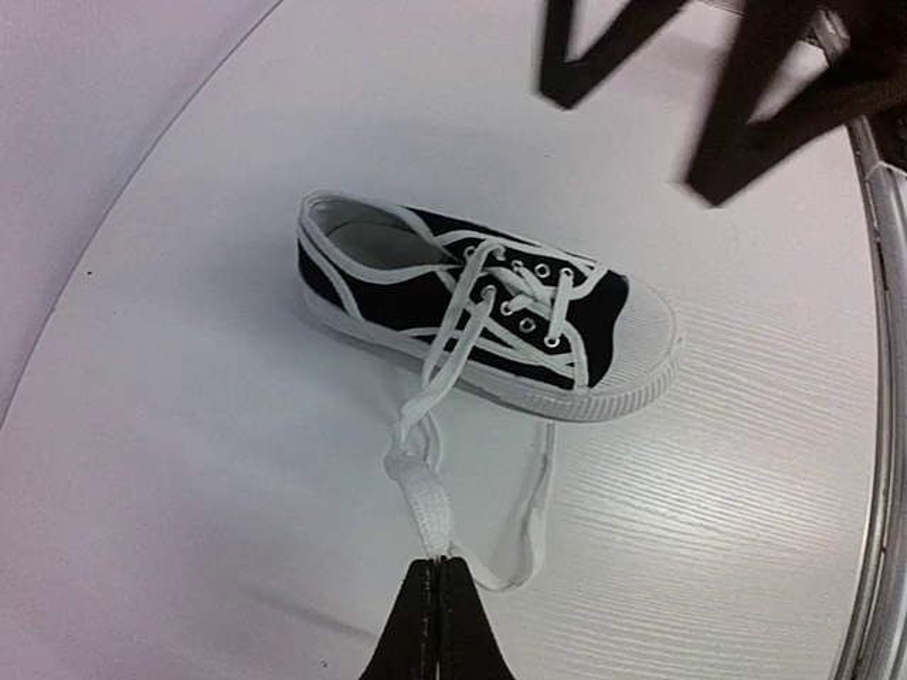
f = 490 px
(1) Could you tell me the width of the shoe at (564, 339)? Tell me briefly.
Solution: The shoe at (564, 339) measures 8.5 cm across.
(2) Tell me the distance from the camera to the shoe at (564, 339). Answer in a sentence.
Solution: The distance from the camera to the shoe at (564, 339) is 26.1 cm.
